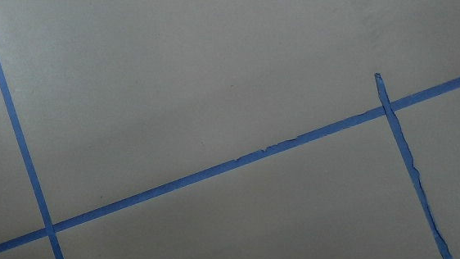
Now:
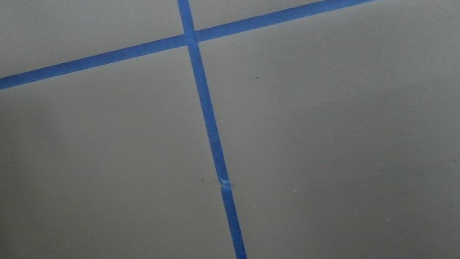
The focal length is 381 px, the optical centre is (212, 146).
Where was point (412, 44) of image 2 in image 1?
[210, 219]
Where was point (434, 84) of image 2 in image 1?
[233, 248]
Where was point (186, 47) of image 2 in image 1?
[47, 237]
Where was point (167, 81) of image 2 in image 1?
out of view
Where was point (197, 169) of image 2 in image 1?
out of view
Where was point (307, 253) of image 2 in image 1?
out of view
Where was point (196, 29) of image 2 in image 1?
[53, 223]
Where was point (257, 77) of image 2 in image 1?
[100, 255]
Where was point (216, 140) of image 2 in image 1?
out of view
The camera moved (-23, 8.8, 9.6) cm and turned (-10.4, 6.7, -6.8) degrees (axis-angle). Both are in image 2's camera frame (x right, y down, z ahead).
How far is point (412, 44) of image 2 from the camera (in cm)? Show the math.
Match in image 1: (210, 219)
Lens distortion: small
With the camera's turn undone = (210, 219) rotated by (10.4, -6.7, 6.8) degrees = (161, 146)
Disparity in x = 161 - 412 = -251 px
Pixels from centre = 161 - 212 = -51 px
Depth = (focal length * move right - pixels from centre * move ahead) / disparity = (381 * (-23) - (-51) * 9.6) / (-251) = (-8763 - (-489.6)) / (-251) = -8273.4 / (-251) = 33.0 cm
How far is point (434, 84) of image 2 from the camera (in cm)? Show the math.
Match in image 1: (233, 248)
Lens distortion: small
With the camera's turn undone = (233, 248) rotated by (10.4, -6.7, 6.8) degrees = (181, 176)
Disparity in x = 181 - 434 = -253 px
Pixels from centre = 181 - 212 = -31 px
Depth = (focal length * move right - pixels from centre * move ahead) / disparity = (381 * (-23) - (-31) * 9.6) / (-253) = (-8763 - (-297.6)) / (-253) = -8465.4 / (-253) = 33.5 cm
